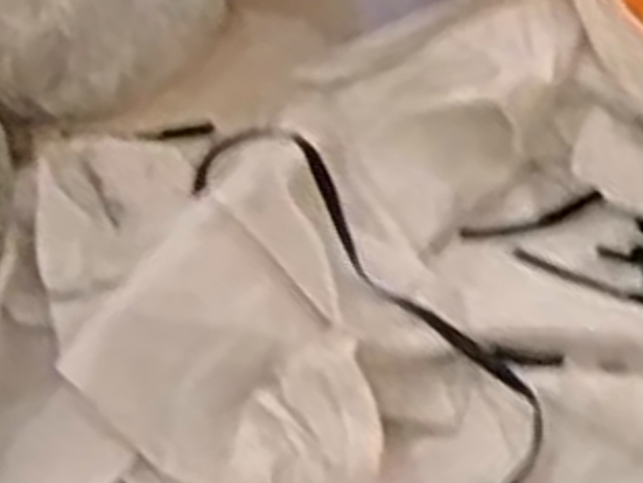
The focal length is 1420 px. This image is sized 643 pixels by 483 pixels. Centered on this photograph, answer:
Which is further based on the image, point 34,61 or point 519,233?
point 34,61

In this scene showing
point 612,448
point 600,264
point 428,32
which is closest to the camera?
point 612,448

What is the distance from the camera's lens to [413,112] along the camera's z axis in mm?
1342

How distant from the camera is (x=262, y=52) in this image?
4.891 ft

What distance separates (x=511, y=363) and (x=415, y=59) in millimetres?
345

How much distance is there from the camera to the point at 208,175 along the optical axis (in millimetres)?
1316

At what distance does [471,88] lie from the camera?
134.5 centimetres

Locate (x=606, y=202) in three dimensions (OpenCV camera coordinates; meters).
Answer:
(0.256, -0.037, 1.314)

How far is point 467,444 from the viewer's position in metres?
1.16

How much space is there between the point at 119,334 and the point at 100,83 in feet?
1.28

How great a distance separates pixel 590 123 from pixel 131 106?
47.5 centimetres

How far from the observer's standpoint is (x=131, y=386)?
1.17 meters

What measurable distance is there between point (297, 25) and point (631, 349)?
19.81 inches

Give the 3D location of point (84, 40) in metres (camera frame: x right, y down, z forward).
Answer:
(-0.252, -0.214, 1.489)

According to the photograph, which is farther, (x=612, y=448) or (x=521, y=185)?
(x=521, y=185)

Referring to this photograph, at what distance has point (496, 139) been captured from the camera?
135.1cm

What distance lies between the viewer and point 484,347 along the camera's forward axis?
1206 millimetres

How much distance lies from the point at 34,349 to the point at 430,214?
0.38 metres

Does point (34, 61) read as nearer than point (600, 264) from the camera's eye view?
No

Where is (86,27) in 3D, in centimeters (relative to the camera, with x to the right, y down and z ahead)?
(-25.0, -22.7, 149.2)

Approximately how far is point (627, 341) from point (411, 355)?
0.18m

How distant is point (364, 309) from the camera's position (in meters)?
1.21

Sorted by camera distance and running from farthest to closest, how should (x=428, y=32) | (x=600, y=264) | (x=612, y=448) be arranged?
(x=428, y=32)
(x=600, y=264)
(x=612, y=448)
